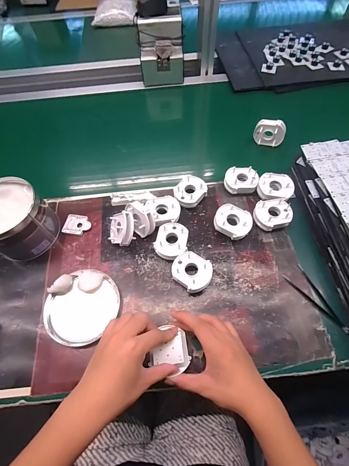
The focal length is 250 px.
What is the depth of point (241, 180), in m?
0.525
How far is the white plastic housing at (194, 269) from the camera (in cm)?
44.5
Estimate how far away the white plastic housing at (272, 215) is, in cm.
49.7
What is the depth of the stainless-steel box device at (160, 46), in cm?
71.9
